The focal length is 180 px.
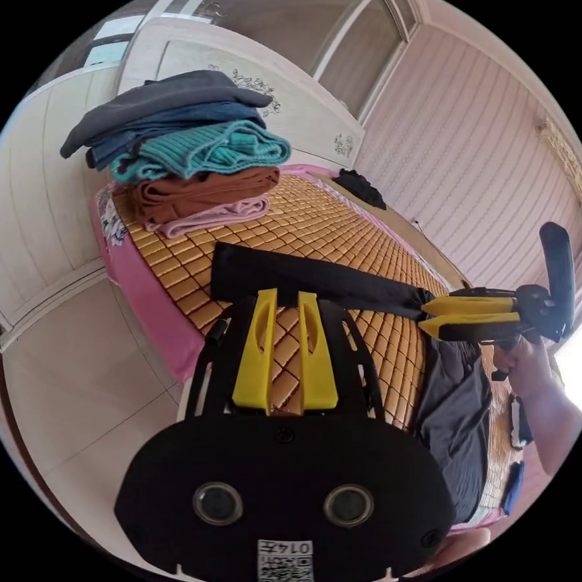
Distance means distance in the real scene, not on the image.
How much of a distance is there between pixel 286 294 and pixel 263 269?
66 millimetres

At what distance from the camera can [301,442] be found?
4.4 cm

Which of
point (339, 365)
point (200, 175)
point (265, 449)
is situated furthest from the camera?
point (200, 175)

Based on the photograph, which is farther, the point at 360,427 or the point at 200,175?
the point at 200,175

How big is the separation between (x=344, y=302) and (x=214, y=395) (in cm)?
32.5

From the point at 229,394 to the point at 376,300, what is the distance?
409 millimetres

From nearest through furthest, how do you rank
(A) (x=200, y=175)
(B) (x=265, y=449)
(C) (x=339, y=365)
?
1. (B) (x=265, y=449)
2. (C) (x=339, y=365)
3. (A) (x=200, y=175)

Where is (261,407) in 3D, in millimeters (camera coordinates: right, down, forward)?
(-11, 43, 59)

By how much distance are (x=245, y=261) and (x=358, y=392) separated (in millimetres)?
310

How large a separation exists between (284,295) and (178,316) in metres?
0.17

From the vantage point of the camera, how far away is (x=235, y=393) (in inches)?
2.42

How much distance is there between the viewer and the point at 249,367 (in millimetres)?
71

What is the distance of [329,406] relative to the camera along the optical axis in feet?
0.20

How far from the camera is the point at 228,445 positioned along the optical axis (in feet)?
0.14

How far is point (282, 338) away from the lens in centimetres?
26.6

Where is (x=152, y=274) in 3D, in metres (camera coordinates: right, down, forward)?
(-0.222, -0.026, 0.245)

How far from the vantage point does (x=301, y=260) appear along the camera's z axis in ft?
1.29

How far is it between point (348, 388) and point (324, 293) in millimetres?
294

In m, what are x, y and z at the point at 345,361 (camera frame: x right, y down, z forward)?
(0.024, 0.031, 0.075)

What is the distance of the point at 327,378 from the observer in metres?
0.07

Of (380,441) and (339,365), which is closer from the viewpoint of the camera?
(380,441)

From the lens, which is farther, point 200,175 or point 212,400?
point 200,175

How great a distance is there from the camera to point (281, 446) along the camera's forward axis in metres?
0.04
